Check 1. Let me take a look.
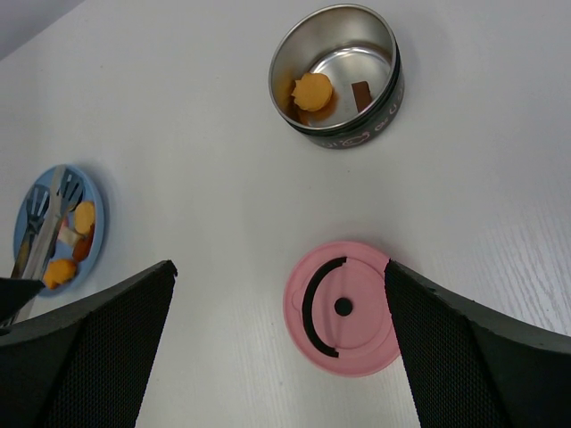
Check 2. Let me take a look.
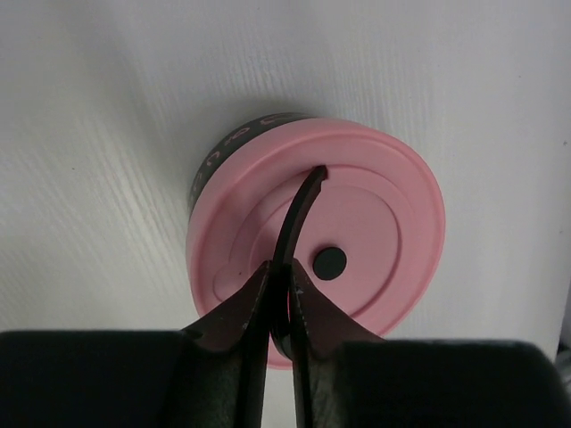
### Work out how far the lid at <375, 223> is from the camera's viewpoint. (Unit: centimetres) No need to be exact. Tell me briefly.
Estimated at 17 cm.

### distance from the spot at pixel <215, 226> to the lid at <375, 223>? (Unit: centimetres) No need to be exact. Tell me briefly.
Roughly 7 cm in a straight line.

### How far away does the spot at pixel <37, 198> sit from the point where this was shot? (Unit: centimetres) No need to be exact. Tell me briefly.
That's 18 cm.

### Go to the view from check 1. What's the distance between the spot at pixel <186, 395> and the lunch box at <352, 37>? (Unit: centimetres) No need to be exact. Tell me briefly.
Looks like 43 cm.

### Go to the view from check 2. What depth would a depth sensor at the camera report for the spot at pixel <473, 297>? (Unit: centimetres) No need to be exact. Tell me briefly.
About 32 cm.

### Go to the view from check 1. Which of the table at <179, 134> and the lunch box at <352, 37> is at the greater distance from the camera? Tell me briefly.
The more distant is the table.

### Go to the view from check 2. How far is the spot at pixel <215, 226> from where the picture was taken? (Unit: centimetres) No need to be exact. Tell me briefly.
Depth: 14 cm.

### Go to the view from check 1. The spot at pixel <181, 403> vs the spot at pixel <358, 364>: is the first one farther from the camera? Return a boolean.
true

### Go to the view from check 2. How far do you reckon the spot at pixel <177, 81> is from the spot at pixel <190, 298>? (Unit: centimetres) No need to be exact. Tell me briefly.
About 13 cm, straight-line.

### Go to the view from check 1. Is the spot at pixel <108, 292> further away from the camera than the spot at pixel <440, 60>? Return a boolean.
false

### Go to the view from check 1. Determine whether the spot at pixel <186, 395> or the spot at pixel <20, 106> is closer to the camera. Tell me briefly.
That's the spot at pixel <186, 395>.

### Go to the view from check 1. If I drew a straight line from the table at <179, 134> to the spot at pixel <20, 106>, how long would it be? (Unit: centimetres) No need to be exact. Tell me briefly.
About 42 cm, straight-line.

